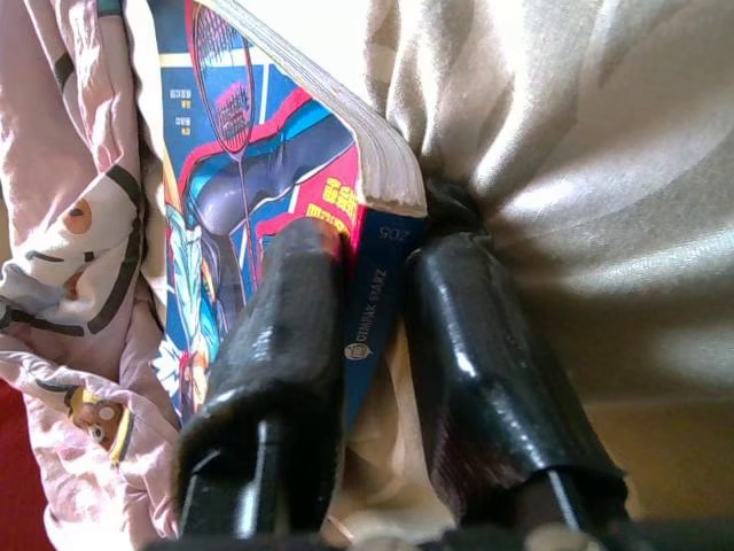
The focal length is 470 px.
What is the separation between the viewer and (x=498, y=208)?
8.2 cm

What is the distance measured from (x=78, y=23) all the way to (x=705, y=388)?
396 mm

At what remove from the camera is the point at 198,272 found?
0.654 ft

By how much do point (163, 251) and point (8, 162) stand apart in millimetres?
156

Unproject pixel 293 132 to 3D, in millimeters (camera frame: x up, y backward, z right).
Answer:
(37, -122, -19)

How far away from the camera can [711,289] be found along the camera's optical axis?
0.202ft

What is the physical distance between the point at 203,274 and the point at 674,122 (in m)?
0.176

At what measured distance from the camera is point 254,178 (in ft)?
0.484

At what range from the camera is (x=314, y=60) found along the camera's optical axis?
11.7 centimetres

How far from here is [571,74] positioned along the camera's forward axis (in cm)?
6.4

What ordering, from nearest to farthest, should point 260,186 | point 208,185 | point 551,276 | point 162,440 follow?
1. point 551,276
2. point 260,186
3. point 208,185
4. point 162,440

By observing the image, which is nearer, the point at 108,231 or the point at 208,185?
the point at 208,185

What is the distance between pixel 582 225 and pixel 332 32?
7.2 cm

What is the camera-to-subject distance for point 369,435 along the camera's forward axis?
113 millimetres

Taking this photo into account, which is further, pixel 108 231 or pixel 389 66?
pixel 108 231

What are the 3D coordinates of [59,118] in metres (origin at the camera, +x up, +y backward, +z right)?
(0.112, -0.338, -0.225)

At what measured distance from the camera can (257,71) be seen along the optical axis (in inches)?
5.11

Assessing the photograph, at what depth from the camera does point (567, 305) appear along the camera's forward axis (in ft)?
0.251

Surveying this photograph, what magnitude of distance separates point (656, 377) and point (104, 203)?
33.0 centimetres

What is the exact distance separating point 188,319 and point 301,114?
0.146 metres

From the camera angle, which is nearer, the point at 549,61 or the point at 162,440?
the point at 549,61

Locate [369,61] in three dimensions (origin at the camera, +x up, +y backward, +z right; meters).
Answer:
(0.045, -0.097, 0.001)

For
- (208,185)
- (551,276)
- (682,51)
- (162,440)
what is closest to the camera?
(682,51)
